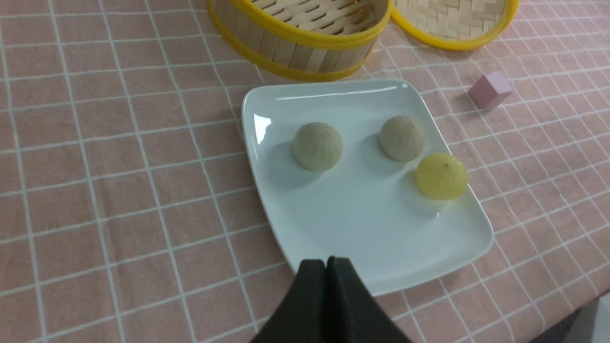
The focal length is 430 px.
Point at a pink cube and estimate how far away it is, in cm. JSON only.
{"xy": [490, 91], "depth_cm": 58.1}
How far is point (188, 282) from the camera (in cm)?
35.8
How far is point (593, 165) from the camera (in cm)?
61.6
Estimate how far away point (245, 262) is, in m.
0.382
